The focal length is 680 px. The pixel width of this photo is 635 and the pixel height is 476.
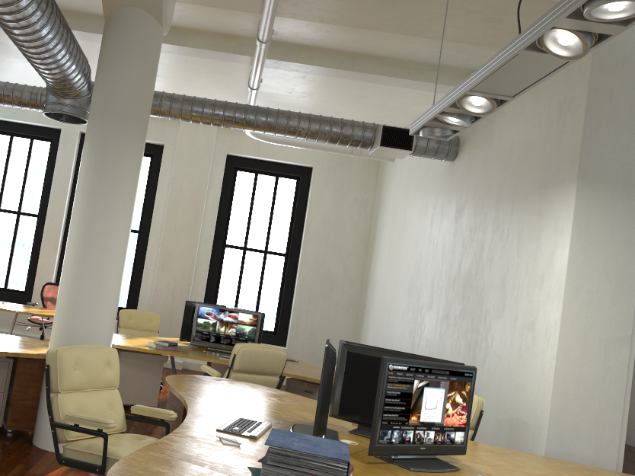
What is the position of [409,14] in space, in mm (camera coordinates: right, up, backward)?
(784, 1961, -6184)

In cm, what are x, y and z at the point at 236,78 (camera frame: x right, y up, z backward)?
(-113, 223, -942)

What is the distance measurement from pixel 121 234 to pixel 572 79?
3.90 meters

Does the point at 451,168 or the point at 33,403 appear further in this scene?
the point at 451,168

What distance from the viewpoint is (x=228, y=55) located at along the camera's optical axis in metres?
8.11

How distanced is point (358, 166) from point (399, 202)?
1943 mm

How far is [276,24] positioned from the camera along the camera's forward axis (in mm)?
7415

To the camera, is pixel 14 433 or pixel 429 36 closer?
pixel 14 433

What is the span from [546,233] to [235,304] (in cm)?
726

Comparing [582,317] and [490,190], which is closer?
[582,317]

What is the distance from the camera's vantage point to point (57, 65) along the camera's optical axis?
615cm

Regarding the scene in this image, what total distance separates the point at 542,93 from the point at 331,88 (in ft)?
11.6

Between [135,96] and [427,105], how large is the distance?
523 cm

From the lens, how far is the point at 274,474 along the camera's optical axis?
2.51 m

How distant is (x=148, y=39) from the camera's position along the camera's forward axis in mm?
5538

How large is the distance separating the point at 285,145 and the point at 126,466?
9.00 meters

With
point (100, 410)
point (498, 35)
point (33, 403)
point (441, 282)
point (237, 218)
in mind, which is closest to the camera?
point (100, 410)

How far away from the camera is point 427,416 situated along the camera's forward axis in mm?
3818

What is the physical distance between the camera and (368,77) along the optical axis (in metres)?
8.37

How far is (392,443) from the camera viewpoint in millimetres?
3632

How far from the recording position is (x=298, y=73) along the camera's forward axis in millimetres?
8936

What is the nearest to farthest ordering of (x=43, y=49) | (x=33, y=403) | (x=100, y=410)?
(x=100, y=410) → (x=33, y=403) → (x=43, y=49)

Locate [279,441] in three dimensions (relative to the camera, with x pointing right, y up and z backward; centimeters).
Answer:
(-15, -77, -258)
